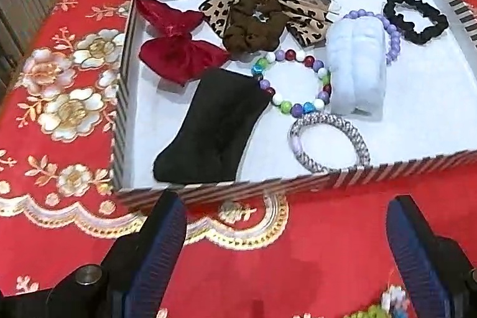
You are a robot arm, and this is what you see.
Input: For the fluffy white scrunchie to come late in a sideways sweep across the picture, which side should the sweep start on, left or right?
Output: left
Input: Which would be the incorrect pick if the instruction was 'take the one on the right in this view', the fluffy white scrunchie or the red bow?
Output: the red bow
